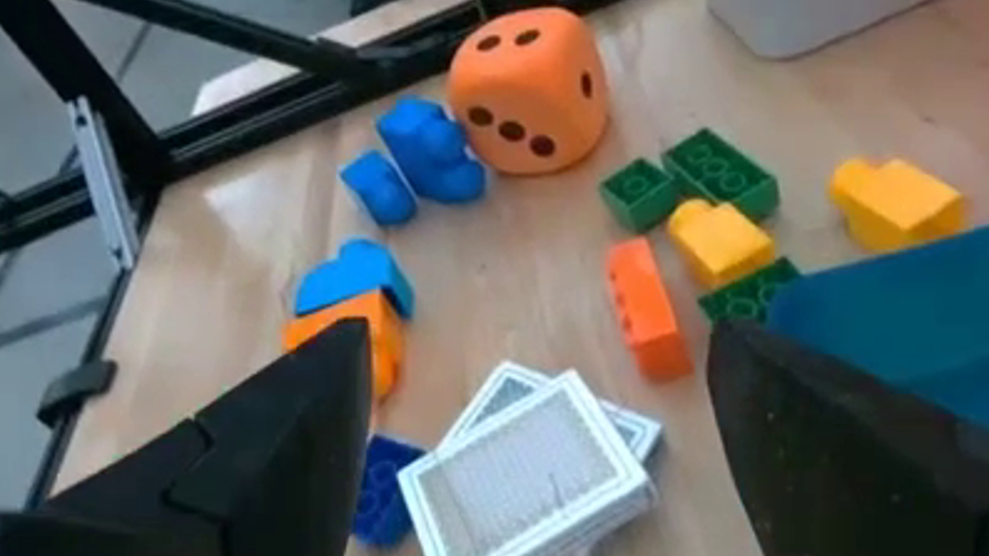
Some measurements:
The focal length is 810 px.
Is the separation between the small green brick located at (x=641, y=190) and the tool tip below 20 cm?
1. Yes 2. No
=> 2.
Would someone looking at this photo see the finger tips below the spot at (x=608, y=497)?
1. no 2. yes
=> 1.
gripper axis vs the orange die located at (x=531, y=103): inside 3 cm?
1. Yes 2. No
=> 2.
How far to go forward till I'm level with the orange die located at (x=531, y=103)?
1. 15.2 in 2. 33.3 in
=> 1.
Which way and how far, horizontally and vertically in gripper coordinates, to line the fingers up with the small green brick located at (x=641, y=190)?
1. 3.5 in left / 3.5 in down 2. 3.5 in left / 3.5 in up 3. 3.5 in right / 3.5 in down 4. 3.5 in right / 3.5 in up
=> 3.
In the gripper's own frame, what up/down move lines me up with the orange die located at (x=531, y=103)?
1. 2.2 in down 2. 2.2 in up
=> 1.
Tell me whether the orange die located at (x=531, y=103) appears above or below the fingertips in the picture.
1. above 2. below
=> 1.
